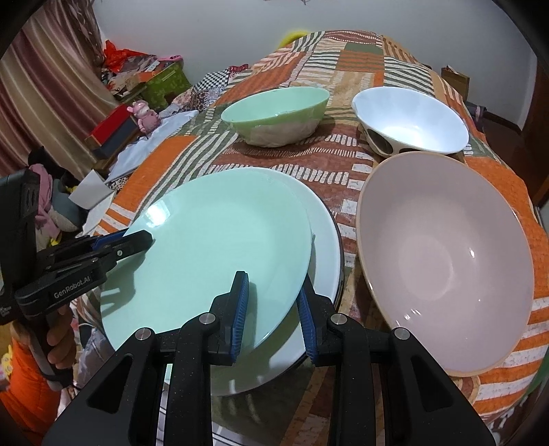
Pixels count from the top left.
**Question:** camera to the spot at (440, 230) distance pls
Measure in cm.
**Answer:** Depth: 13.1 cm.

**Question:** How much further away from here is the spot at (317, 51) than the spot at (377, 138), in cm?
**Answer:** Around 24.1 cm, I think.

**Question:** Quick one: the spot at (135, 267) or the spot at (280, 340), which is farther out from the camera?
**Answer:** It would be the spot at (135, 267).

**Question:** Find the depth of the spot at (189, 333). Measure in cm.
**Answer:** 6.8 cm, roughly.

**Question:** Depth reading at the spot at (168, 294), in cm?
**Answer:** Its depth is about 14.0 cm.

